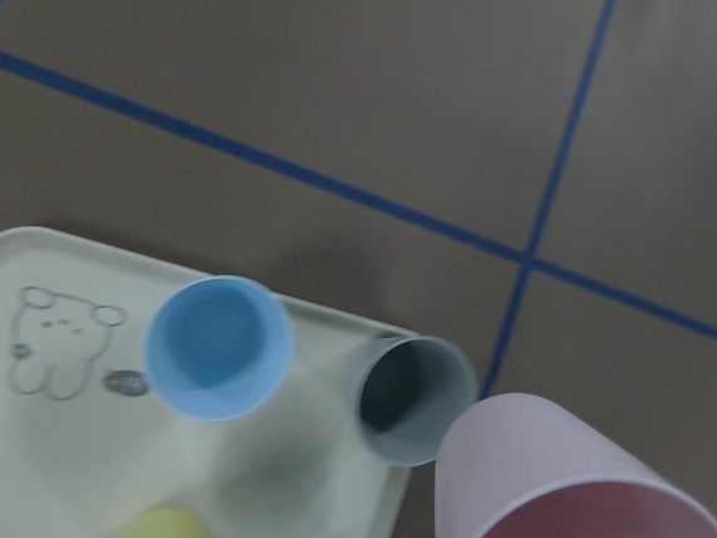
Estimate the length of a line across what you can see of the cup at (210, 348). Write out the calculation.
Real span ≈ 7.7 cm
Endpoints: (145, 348), (293, 348)
Apparent span = 293 − 145 = 148 px
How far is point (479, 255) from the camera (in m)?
0.453
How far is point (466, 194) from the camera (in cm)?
44.9
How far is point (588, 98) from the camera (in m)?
0.483
